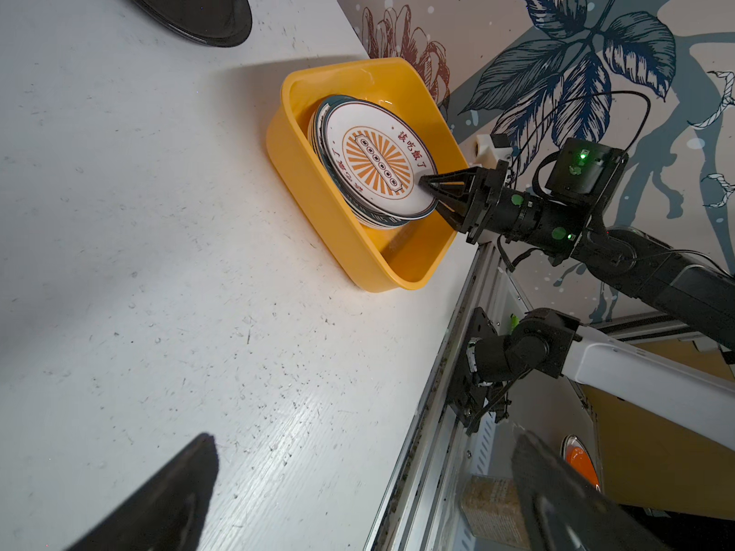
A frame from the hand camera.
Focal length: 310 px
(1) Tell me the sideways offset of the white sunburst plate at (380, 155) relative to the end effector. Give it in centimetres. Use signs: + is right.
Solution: +2.7
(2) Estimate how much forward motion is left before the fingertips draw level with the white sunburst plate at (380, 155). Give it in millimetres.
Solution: 385
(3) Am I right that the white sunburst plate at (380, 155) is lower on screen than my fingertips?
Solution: no
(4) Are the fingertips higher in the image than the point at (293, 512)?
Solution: yes
